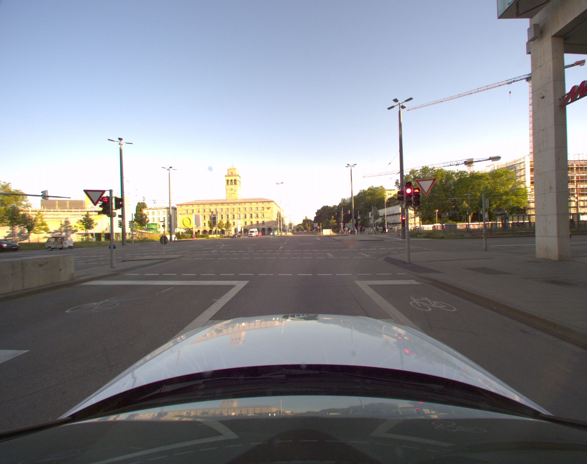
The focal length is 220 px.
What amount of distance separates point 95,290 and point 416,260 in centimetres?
1189

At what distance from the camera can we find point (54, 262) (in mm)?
6193

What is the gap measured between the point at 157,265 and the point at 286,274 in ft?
21.6

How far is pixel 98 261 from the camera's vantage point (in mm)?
13628

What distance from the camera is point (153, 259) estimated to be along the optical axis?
12.6 metres

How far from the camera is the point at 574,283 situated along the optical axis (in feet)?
19.1

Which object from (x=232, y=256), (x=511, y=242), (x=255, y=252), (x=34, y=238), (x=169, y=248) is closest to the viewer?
(x=232, y=256)

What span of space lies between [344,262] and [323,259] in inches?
47.5

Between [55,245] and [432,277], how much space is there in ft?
128

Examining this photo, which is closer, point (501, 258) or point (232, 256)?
point (501, 258)

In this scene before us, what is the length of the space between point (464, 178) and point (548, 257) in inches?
2996

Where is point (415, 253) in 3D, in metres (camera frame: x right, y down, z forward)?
(7.10, 1.35, 13.19)

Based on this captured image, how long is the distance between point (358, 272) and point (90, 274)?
9.69 meters

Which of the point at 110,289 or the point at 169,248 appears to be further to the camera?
the point at 169,248

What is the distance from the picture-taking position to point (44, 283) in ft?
19.5

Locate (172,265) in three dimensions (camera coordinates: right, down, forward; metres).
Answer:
(-5.79, 1.58, 10.13)

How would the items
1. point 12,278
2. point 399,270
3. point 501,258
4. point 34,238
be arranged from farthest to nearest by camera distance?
1. point 34,238
2. point 501,258
3. point 399,270
4. point 12,278

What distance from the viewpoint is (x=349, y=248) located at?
16.8 meters

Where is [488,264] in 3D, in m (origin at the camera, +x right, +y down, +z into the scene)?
(7.49, 1.32, 8.60)

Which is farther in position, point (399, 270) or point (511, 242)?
point (511, 242)

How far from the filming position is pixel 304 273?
7870 mm

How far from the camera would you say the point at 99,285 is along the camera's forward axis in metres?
6.36

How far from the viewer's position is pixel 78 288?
6118 millimetres
